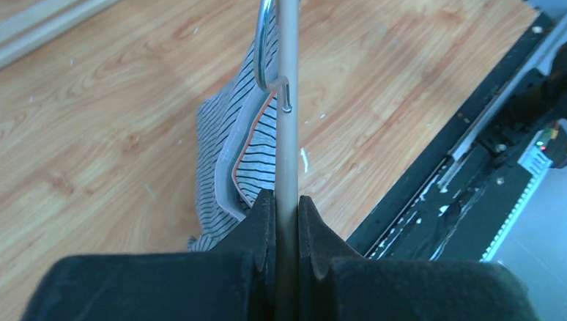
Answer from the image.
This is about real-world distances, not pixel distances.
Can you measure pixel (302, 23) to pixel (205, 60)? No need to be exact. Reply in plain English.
Measured in 3D, the distance from pixel (302, 23) to pixel (205, 60) is 0.16 metres.

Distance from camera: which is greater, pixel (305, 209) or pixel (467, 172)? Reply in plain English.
Of pixel (305, 209) and pixel (467, 172), the one sitting further away is pixel (467, 172).

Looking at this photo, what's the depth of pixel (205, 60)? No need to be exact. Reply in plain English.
The range from the camera to pixel (205, 60) is 0.44 metres.

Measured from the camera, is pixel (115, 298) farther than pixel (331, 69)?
nope

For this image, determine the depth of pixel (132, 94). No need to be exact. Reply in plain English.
Pixel (132, 94) lies at roughly 0.41 metres from the camera.

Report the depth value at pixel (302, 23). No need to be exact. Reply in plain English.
By my estimate, pixel (302, 23) is 0.49 metres from the camera.

